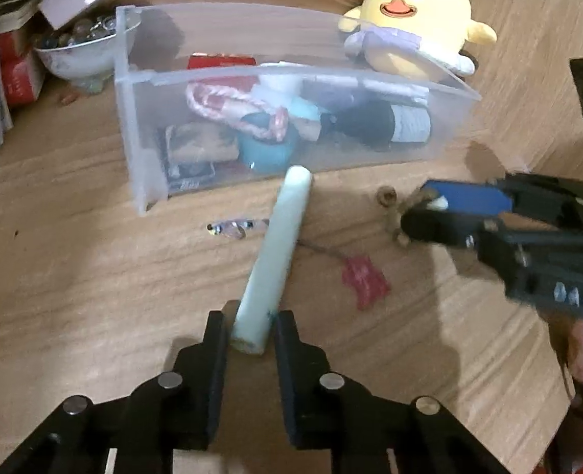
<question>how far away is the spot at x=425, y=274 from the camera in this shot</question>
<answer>6.8 in, roughly.</answer>
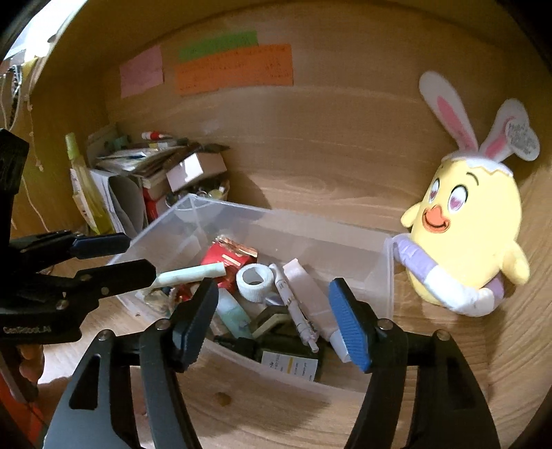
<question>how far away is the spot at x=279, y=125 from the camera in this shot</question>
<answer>11.1 in, roughly.</answer>
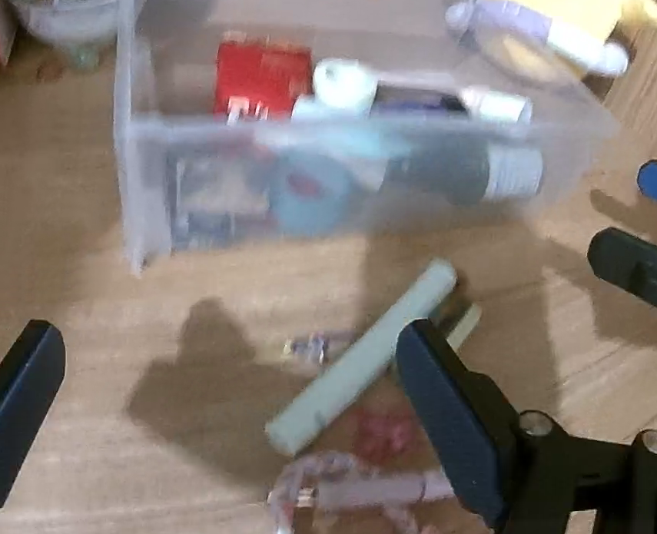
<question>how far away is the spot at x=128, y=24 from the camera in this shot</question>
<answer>6.3 in, roughly.</answer>
